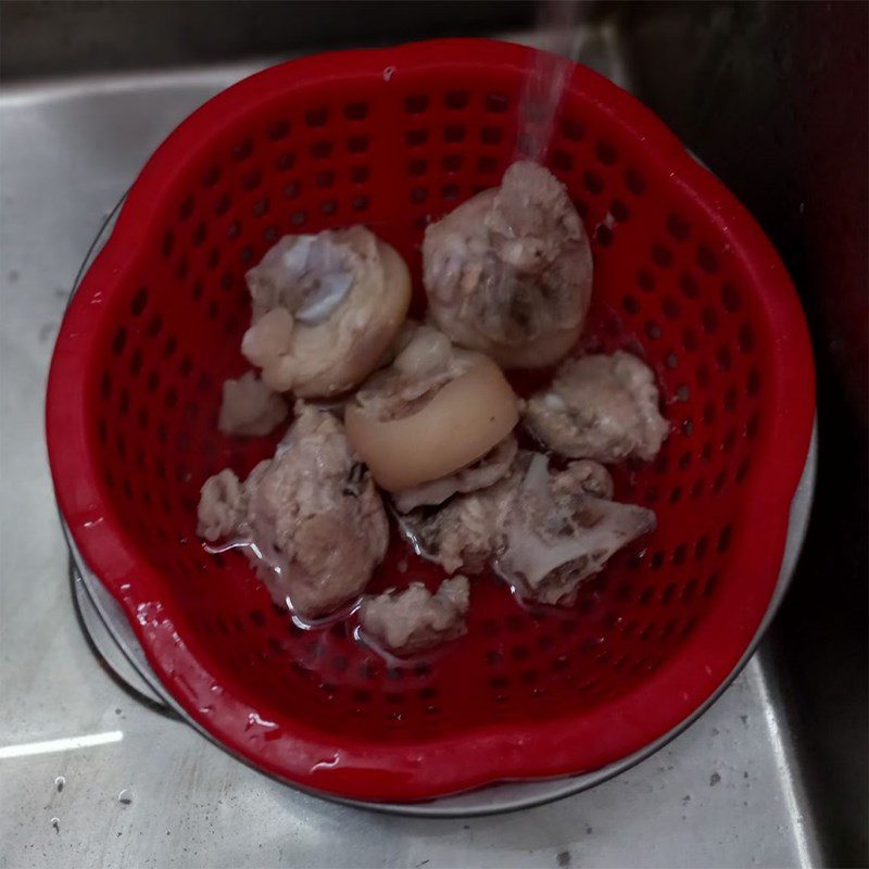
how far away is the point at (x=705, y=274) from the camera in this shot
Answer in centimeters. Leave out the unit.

47.1

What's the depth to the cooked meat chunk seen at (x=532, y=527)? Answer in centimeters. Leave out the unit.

47.5

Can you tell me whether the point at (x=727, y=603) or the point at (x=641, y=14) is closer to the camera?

point at (x=727, y=603)

